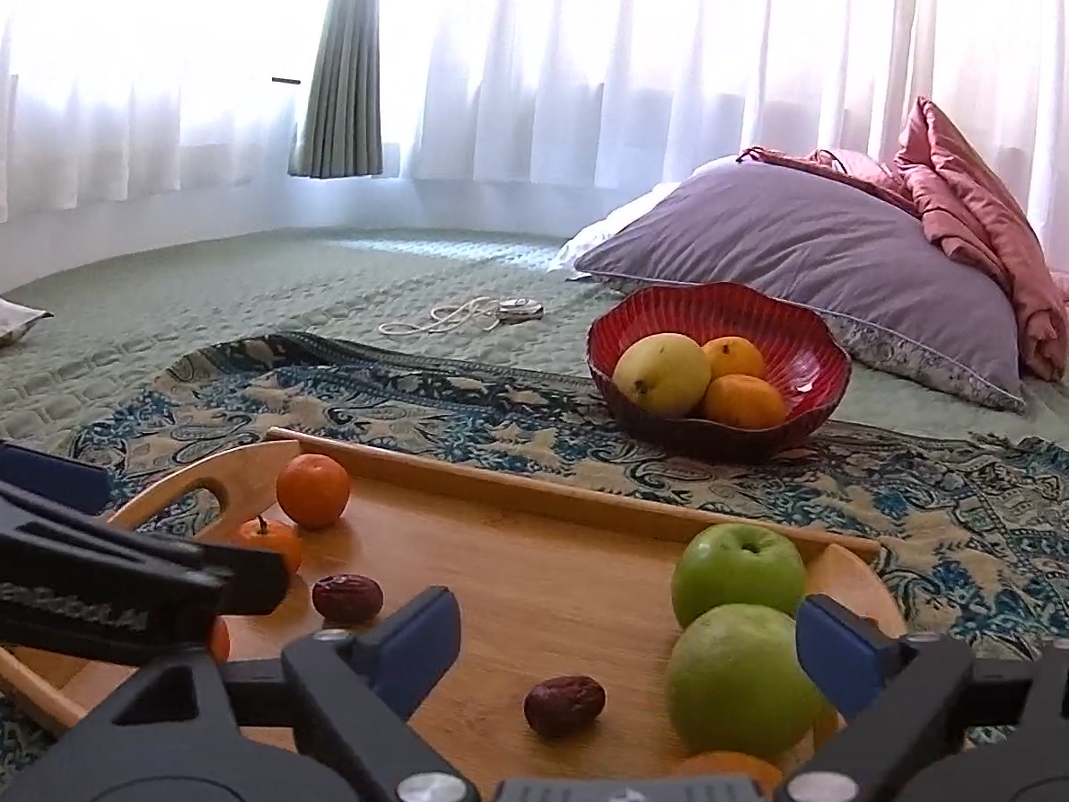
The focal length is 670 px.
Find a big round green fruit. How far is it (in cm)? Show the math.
Pixel: (730, 563)
Edges: (672, 579), (804, 564)
Size in pixels = sqrt((804 - 672)^2 + (579 - 564)^2) = 133 px
Physical size: about 5.4 cm
Distance from the camera = focal length * physical size / size in pixels = 670 * 5.4 / 133 = 27.2 cm
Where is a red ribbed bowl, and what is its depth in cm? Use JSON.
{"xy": [810, 368], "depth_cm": 54.3}
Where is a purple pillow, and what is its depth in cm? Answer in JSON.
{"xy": [795, 235], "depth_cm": 87.7}
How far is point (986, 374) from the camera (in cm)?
72.6
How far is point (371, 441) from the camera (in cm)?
43.0
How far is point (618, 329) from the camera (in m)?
0.570
